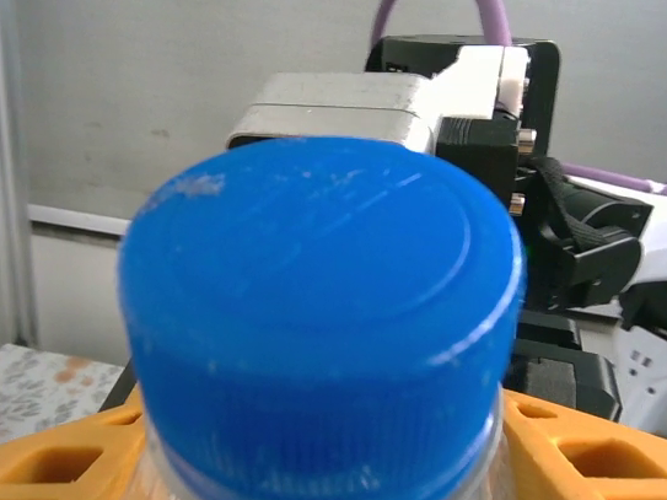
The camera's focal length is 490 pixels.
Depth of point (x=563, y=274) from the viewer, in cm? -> The camera is 20.7 cm from point (x=563, y=274).
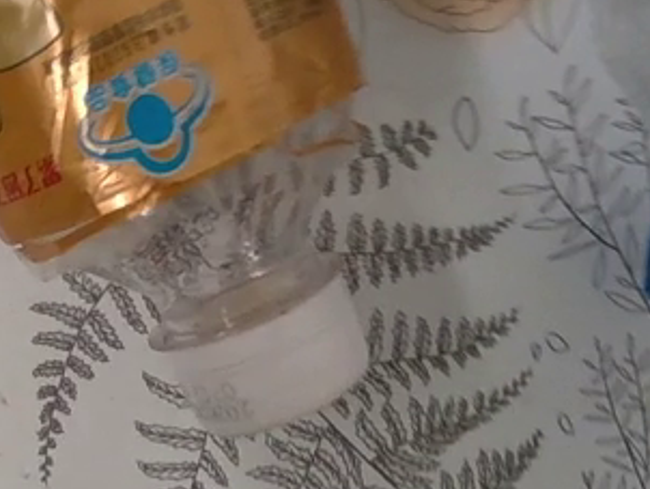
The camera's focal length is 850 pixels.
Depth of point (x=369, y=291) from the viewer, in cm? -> The camera is 16.5 cm from point (x=369, y=291).
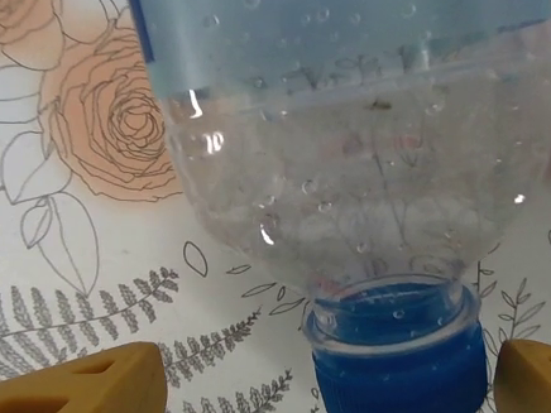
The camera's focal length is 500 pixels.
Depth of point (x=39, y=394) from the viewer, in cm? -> The camera is 7.6 cm from point (x=39, y=394).
